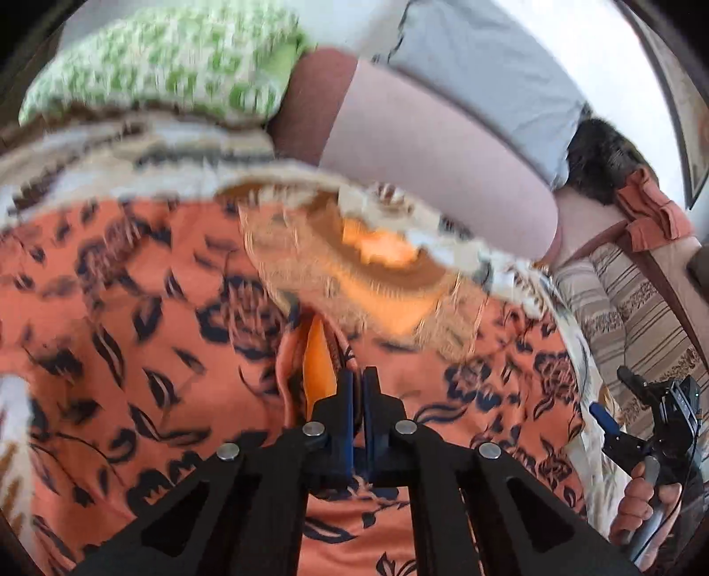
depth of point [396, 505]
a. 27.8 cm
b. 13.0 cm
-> b
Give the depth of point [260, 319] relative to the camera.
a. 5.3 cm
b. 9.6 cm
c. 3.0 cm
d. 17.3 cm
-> d
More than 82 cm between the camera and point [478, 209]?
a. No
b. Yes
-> a
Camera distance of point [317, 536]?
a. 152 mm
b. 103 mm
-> b
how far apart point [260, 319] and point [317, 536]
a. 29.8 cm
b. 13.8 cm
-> b
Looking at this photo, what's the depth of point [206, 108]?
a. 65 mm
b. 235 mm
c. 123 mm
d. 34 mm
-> b
